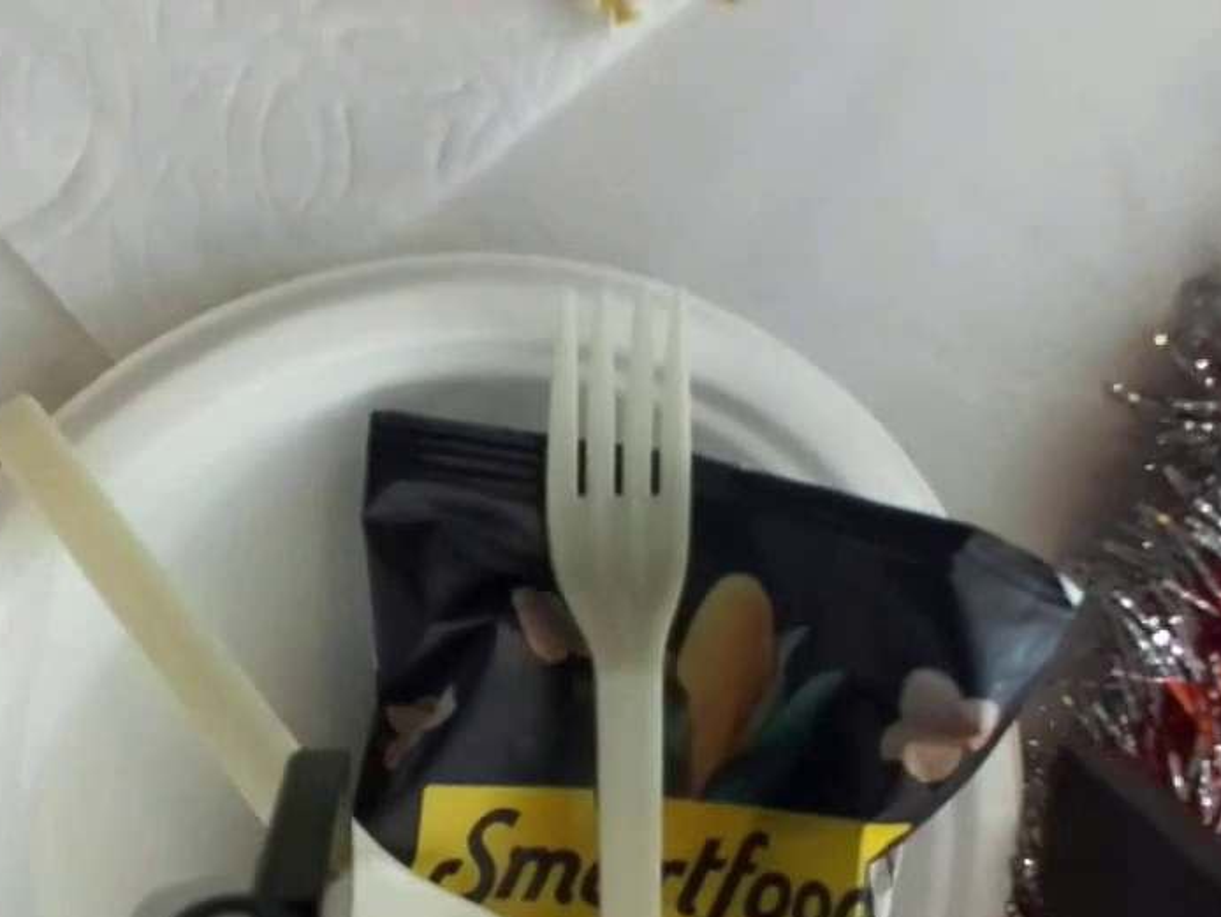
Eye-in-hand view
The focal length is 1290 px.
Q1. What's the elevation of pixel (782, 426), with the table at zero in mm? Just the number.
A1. 17

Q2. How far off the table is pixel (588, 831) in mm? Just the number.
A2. 45

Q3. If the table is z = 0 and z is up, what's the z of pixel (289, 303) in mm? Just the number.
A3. 17

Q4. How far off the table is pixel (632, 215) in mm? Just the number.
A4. 0

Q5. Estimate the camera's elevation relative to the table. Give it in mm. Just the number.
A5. 236

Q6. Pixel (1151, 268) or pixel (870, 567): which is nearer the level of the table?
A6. pixel (1151, 268)

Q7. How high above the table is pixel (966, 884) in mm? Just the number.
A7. 15

